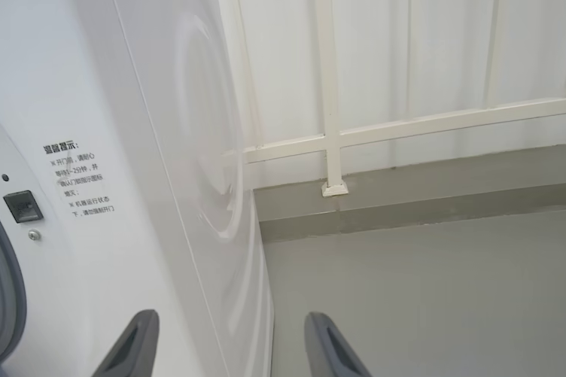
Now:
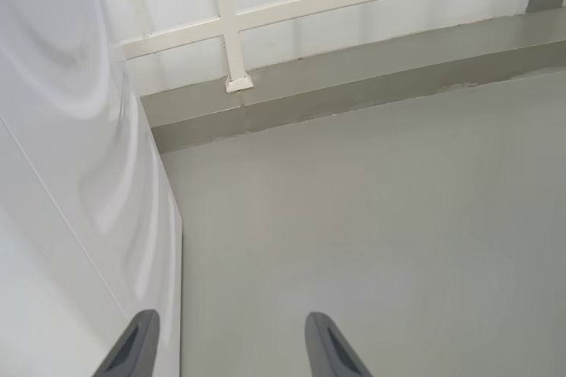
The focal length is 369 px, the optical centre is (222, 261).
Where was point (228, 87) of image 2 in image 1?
[324, 192]
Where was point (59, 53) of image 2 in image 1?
[220, 196]
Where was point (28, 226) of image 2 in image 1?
[199, 336]
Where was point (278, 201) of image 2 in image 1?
[368, 304]
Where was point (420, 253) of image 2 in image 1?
out of view
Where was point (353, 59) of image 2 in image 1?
[447, 174]
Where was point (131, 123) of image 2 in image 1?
[250, 233]
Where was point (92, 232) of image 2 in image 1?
[226, 333]
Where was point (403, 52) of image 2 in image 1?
[498, 170]
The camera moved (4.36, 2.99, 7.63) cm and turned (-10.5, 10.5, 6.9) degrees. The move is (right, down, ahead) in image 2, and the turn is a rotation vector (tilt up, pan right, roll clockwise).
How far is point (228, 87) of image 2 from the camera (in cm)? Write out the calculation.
Match in image 1: (324, 192)
Lens distortion: small
Corrected for the turn = (324, 192) rotated by (10.5, -10.5, -6.9) degrees = (244, 114)
Shift in y = 114 - 87 = 27 px
Pixels from centre = 114 - 261 = -147 px
Depth = (focal length * move down - pixels from centre * move ahead) / shift = (369 * 2.99 - (-147) * 7.63) / 27 = (1103.31 - (-1121.61)) / 27 = 2224.92 / 27 = 82.4 cm
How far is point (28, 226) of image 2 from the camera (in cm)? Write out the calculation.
Match in image 1: (199, 336)
Lens distortion: small
Corrected for the turn = (199, 336) rotated by (10.5, -10.5, -6.9) degrees = (136, 275)
Shift in x = 136 - 28 = 108 px
Pixels from centre = 136 - 222 = -86 px
Depth = (focal length * move right - pixels from centre * move ahead) / shift = (369 * 4.36 - (-86) * 7.63) / 108 = (1608.84 - (-656.18)) / 108 = 2265.02 / 108 = 21.0 cm
